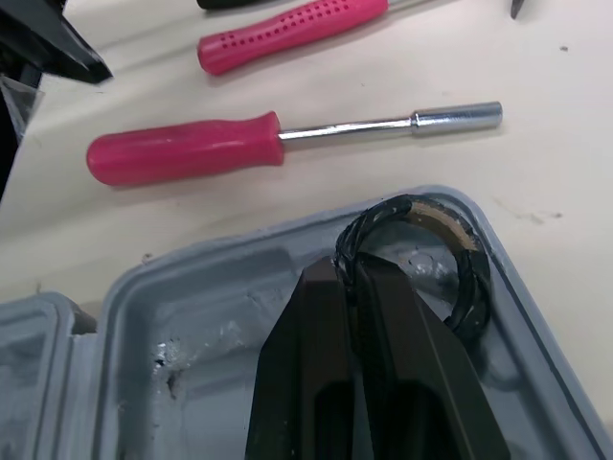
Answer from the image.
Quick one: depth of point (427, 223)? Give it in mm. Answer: 98 mm
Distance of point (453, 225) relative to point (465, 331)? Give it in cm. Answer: 2.6 cm
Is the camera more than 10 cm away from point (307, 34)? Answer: yes
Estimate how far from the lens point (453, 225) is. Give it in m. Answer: 0.095 m
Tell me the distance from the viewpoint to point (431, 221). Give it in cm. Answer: 9.7 cm
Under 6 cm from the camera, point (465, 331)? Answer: no
